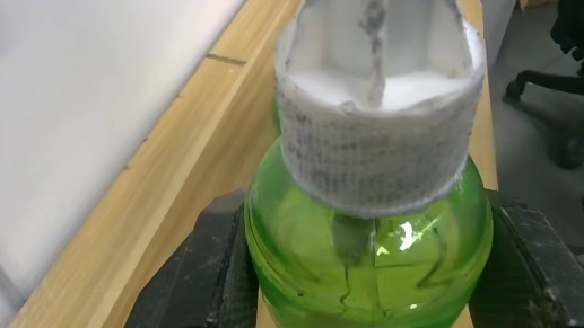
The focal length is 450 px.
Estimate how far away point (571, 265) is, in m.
0.064
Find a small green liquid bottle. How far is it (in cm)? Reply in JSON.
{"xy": [364, 292], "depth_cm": 6.4}
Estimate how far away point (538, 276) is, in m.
0.062
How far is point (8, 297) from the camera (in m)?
0.276
